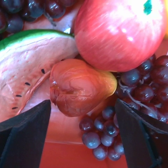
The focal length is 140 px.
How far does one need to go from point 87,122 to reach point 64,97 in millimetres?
76

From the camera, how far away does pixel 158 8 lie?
3.94 inches

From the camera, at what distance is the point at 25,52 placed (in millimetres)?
127

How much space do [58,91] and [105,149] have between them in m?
0.105

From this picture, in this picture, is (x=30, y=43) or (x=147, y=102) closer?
(x=30, y=43)

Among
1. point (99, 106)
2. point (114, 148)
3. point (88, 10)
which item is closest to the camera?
point (88, 10)

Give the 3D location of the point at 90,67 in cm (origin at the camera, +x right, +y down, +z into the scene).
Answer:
(0.6, -1.6, 13.5)

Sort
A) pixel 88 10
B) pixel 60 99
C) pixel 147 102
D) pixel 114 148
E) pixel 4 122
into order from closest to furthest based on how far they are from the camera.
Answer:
pixel 4 122, pixel 88 10, pixel 60 99, pixel 147 102, pixel 114 148

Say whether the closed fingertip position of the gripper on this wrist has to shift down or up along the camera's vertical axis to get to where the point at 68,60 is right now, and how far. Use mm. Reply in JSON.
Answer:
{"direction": "up", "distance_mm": 43}

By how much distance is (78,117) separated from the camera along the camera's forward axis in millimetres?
196

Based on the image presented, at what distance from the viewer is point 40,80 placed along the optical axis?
15.8 centimetres

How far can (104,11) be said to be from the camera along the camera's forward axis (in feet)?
0.320

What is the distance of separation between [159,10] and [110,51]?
46 millimetres

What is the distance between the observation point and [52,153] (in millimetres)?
181

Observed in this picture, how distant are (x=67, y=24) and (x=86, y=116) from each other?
123mm

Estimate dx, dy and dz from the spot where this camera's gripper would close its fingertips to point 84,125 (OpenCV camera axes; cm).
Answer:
(0.2, 3.5, 3.5)

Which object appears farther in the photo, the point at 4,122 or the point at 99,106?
the point at 99,106

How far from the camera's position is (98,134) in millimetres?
178

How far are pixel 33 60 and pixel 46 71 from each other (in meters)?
0.023

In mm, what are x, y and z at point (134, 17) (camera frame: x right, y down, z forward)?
(36, -47, 97)

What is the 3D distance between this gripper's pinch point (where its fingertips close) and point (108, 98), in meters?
0.054

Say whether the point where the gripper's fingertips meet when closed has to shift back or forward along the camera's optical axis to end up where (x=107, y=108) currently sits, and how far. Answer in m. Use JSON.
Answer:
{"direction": "forward", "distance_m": 0.030}

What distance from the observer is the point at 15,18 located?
0.126 metres

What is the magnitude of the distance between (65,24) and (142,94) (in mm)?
116

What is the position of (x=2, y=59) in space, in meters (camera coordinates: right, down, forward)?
(-0.071, -0.021, 0.120)

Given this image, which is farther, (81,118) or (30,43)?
(81,118)

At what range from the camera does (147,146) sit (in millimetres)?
74
